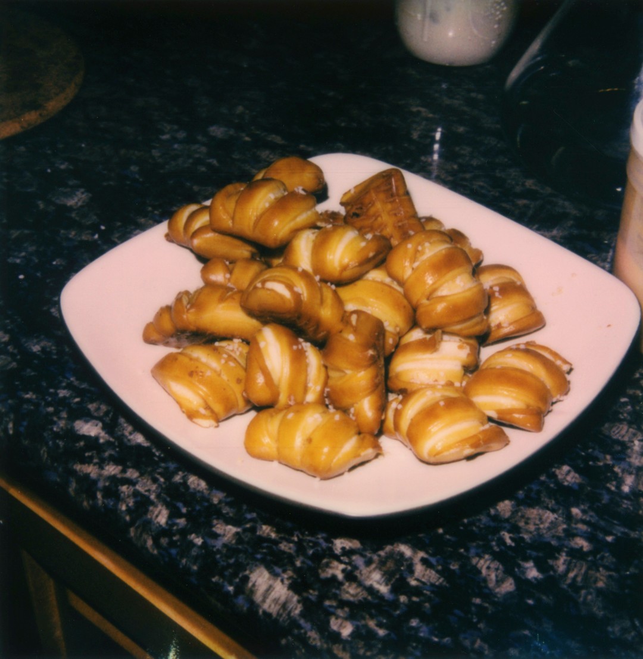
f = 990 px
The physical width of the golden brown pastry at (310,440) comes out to 3.2 cm.
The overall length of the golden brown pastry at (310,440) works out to 6.3 cm.
